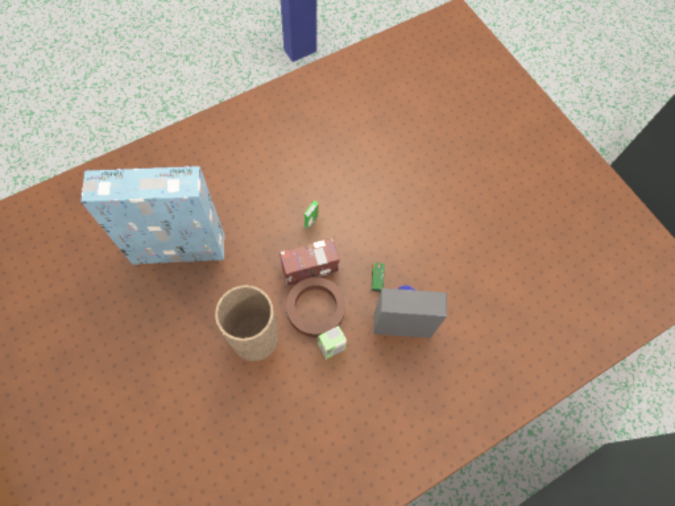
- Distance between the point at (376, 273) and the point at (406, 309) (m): 0.168 meters
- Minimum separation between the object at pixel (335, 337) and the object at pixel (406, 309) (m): 0.060 meters
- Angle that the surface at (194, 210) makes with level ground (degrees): 90 deg
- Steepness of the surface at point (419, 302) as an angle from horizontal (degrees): 0 deg
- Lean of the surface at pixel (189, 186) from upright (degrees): 90 deg
